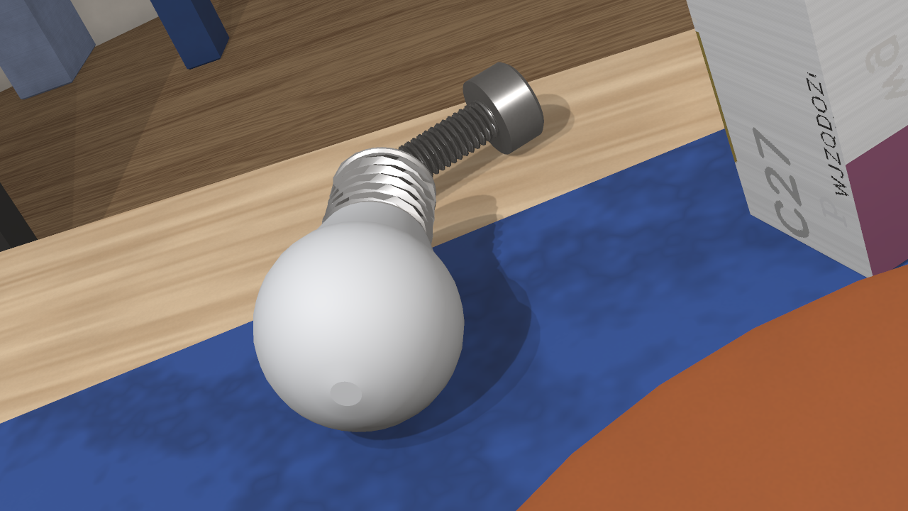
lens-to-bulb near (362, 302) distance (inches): 10
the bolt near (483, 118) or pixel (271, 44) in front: bolt near (483, 118)
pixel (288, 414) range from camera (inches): 12
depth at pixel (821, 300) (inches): 9
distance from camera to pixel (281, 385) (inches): 10
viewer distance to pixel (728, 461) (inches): 8
